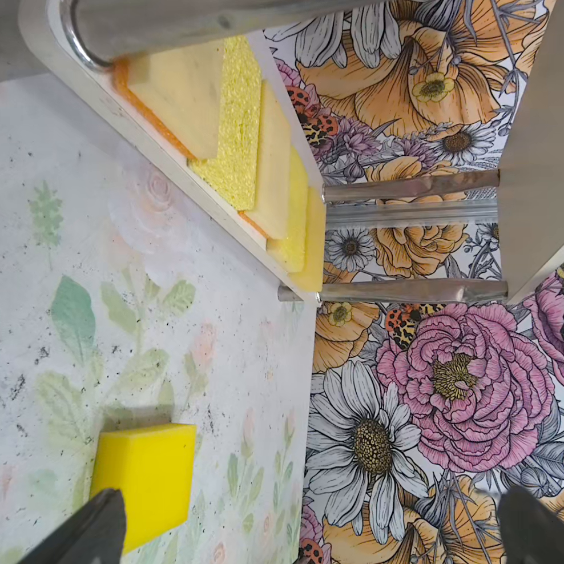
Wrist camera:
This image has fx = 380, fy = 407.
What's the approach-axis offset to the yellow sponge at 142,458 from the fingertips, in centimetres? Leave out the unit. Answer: 12.8
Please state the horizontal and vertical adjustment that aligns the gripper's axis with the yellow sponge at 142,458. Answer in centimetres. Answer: left 12.0, down 12.8
